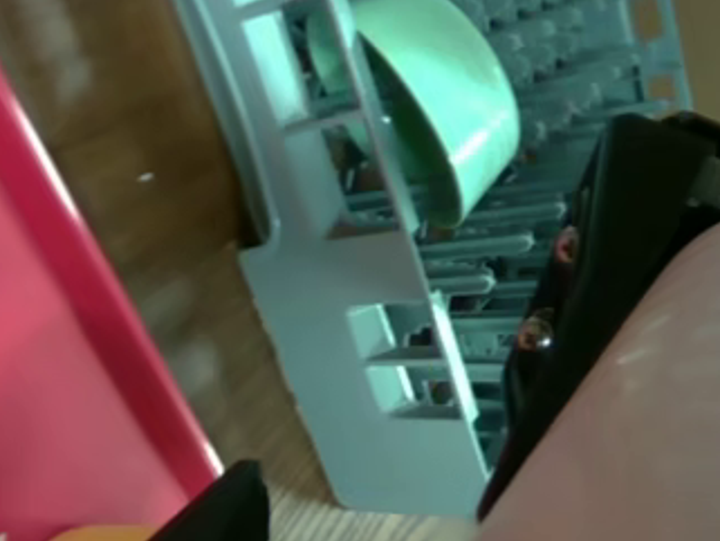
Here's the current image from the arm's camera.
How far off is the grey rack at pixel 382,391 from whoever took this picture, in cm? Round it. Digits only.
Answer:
36
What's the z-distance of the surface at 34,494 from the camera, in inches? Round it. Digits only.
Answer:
11
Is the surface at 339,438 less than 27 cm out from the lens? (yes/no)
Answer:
No
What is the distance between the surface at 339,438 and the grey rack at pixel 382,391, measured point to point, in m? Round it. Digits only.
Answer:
0.05
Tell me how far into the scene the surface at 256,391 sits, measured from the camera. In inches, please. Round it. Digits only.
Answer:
15
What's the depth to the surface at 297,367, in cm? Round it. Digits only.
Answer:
38
